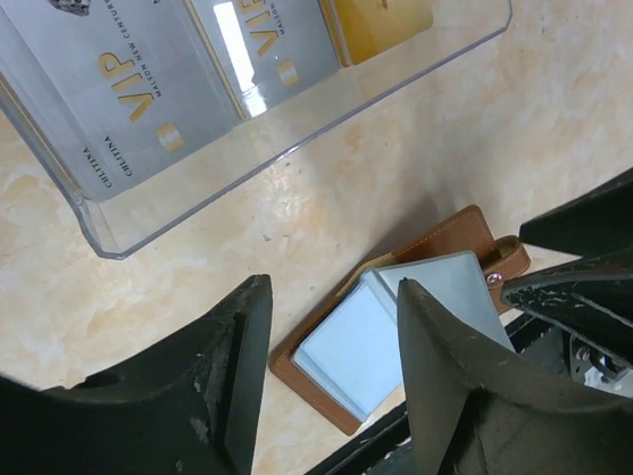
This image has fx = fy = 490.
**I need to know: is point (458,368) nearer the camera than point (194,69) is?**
Yes

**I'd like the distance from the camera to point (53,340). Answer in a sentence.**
From the lens, point (53,340) is about 22.4 centimeters away.

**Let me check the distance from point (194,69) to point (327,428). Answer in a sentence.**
The distance from point (194,69) to point (327,428) is 24.8 centimeters.

